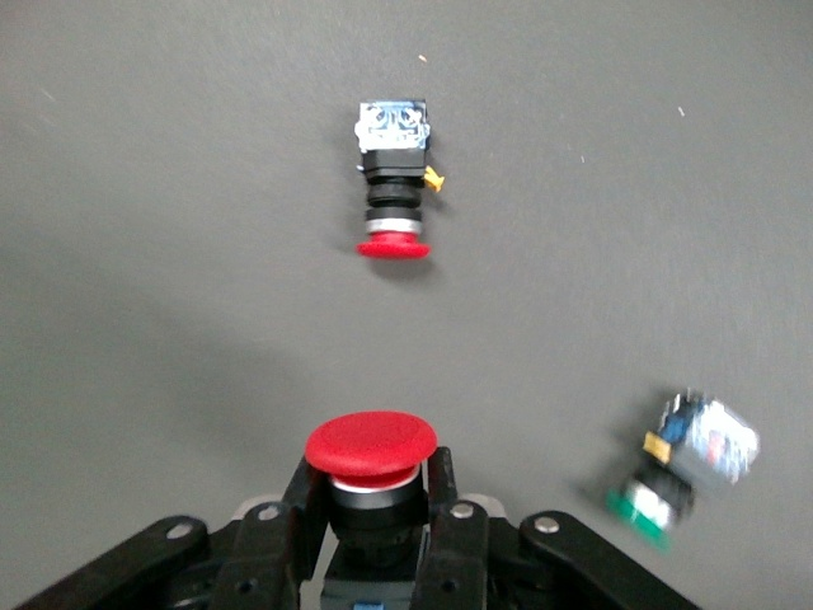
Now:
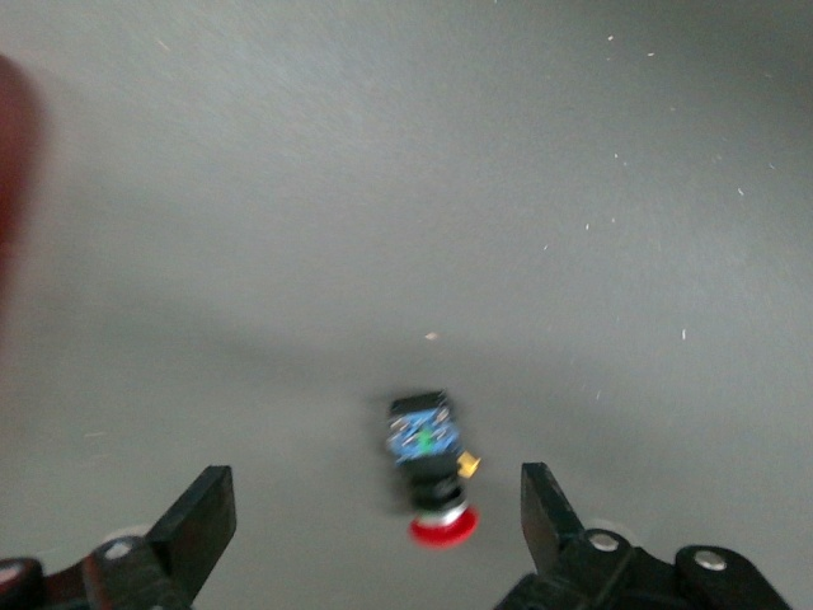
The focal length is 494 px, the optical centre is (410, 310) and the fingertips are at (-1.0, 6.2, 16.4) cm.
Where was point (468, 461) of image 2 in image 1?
[431, 177]
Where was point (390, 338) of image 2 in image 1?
[381, 50]
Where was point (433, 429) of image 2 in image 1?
[404, 127]
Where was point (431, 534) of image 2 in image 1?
[380, 245]
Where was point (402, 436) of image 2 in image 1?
[371, 126]
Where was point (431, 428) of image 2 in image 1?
[402, 125]
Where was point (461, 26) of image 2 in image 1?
out of view
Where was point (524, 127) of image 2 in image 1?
out of view
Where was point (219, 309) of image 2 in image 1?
out of view
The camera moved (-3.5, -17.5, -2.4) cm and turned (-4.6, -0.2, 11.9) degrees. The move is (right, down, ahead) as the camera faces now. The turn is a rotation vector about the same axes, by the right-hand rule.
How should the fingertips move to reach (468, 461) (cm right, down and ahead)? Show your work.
In image 1: (431, 177)
Lens distortion: small
Without the rotation = (431, 177) rotated by (4.6, 0.2, -11.9) degrees = (401, 132)
Parallax in y = 132 - 461 = -329 px
Pixels from centre = 132 - 310 = -178 px
Depth = (focal length · move down - pixels from centre · move ahead) / parallax = (494 · (-17.5) - (-178) · (-2.4)) / (-329) = (-8645 - 427.2) / (-329) = -9072.2 / (-329) = 27.6 cm
Right of the camera = (x - centre x) · depth / focal length = (468 - 410) · 27.6 / 494 = 3.2 cm
Down from the camera = (y - centre y) · depth / focal length = (461 - 310) · 27.6 / 494 = 8.4 cm
Offset = (right, down, depth) - fingertips = (3.2, 8.4, 27.6) - (-1.0, 6.2, 16.4) = (4.2, 2.2, 11.2) cm
Is that point where the fingertips would close? no
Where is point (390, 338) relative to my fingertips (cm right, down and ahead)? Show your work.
In image 1: (381, 50)
Lens distortion: small
Without the rotation = (381, 50) rotated by (4.6, 0.2, -11.9) degrees = (322, 10)
Parallax in y = 10 - 338 = -328 px
Pixels from centre = 10 - 310 = -300 px
Depth = (focal length · move down - pixels from centre · move ahead) / parallax = (494 · (-17.5) - (-300) · (-2.4)) / (-328) = (-8645 - 720) / (-328) = -9365 / (-328) = 28.6 cm
Right of the camera = (x - centre x) · depth / focal length = (390 - 410) · 28.6 / 494 = -1.2 cm
Down from the camera = (y - centre y) · depth / focal length = (338 - 310) · 28.6 / 494 = 1.6 cm
Offset = (right, down, depth) - fingertips = (-1.2, 1.6, 28.6) - (-1.0, 6.2, 16.4) = (-0.2, -4.6, 12.2) cm
Is that point where the fingertips would close? no
